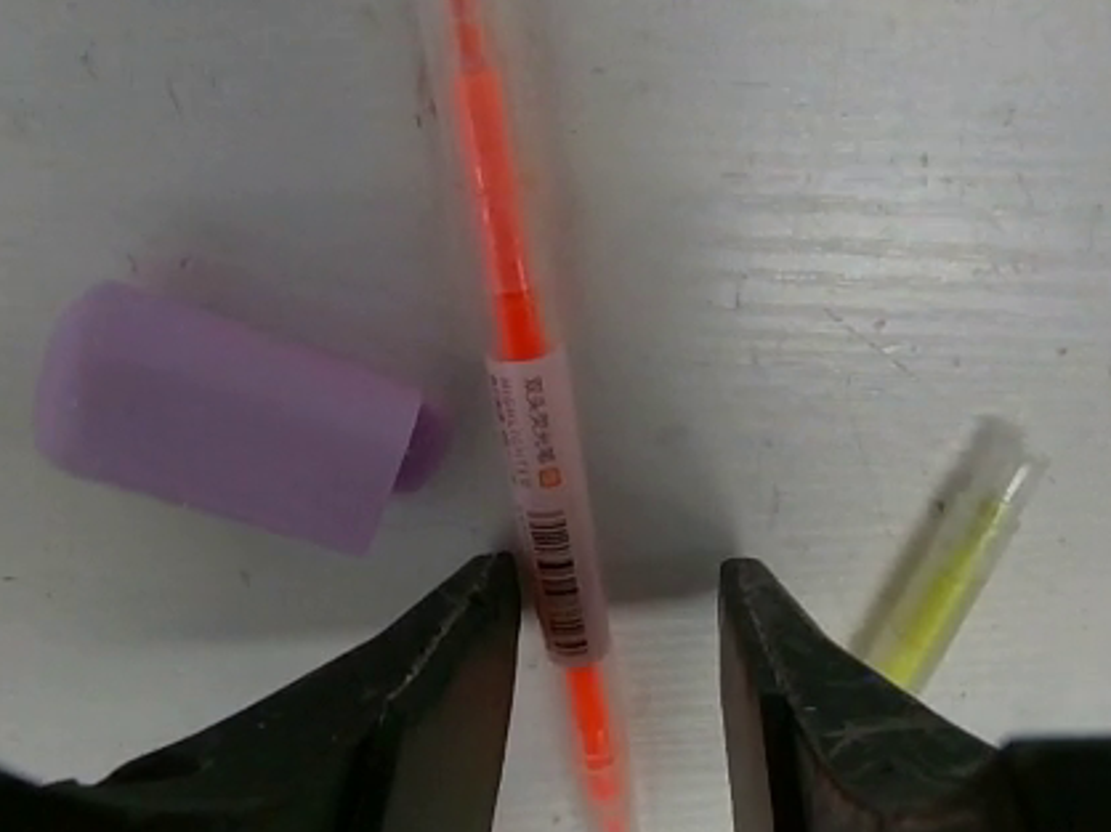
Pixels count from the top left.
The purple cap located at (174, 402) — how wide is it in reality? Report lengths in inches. For the purple cap located at (174, 402), the width is 0.9 inches.
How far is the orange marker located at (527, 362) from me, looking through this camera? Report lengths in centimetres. The camera is separated from the orange marker located at (527, 362) by 12.8 centimetres.
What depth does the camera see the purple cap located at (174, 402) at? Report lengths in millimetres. The purple cap located at (174, 402) sits 115 millimetres from the camera.
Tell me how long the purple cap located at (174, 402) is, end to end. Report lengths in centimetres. Based on the photo, the length of the purple cap located at (174, 402) is estimated at 4.7 centimetres.
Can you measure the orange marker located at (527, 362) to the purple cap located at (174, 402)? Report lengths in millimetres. The orange marker located at (527, 362) and the purple cap located at (174, 402) sit about 40 millimetres from each other.
